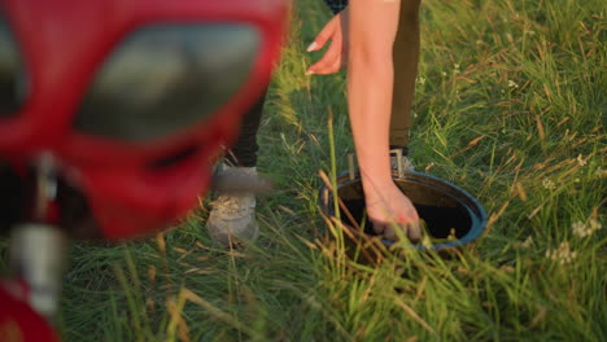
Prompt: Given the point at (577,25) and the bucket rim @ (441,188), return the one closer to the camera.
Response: The bucket rim @ (441,188)

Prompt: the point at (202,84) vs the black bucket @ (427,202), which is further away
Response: The black bucket @ (427,202)

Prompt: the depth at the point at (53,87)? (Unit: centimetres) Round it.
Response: 89 cm

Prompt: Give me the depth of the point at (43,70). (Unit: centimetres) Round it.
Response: 89 cm

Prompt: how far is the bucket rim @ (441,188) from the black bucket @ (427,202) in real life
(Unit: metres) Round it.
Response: 0.05 m

